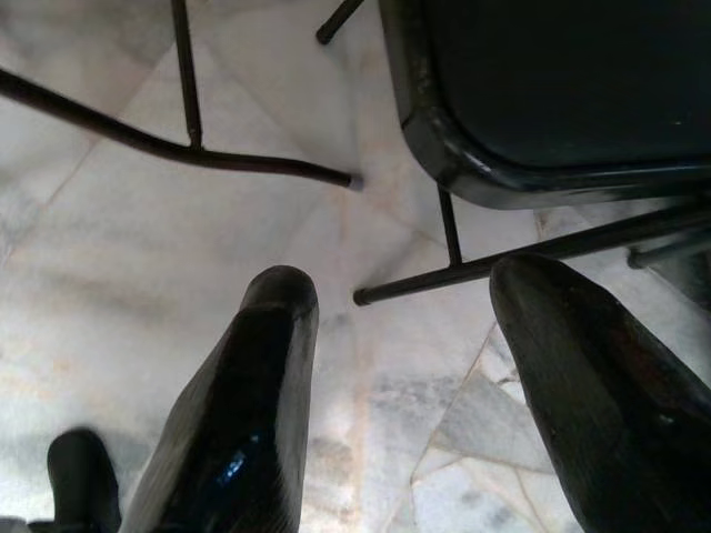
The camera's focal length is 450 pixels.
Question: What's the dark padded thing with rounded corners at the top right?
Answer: It looks like the seat of a chair.

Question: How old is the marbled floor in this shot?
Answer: I can't tell the floor's age from a photo.

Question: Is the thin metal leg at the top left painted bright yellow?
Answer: No, it's dark, nearly black.

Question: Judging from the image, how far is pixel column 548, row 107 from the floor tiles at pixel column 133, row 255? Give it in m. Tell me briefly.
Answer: Just about 0.573 m.

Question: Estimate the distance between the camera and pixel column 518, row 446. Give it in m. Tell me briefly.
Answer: Depth: 0.641 m.

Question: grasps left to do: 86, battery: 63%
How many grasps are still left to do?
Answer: There are 86 grasps left to do.

